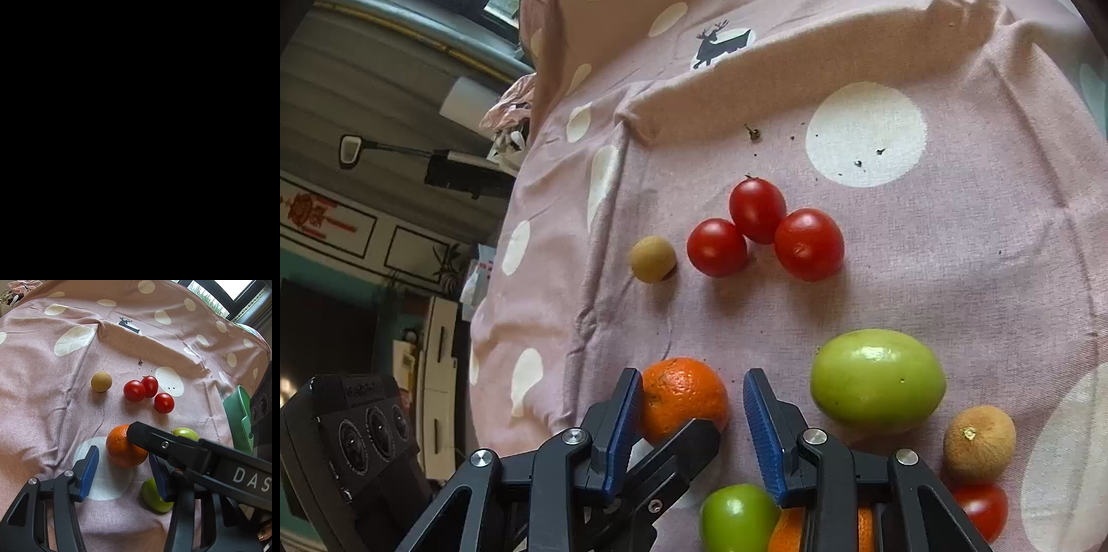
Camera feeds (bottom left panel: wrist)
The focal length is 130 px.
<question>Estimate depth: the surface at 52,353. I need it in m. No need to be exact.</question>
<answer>0.14</answer>
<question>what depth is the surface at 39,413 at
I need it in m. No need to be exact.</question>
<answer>0.10</answer>
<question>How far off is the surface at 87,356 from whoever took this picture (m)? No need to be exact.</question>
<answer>0.15</answer>
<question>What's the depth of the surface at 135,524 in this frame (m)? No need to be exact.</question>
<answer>0.08</answer>
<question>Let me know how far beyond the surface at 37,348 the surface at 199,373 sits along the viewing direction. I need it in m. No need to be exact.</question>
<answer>0.13</answer>
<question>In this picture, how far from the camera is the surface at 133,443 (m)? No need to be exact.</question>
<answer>0.10</answer>
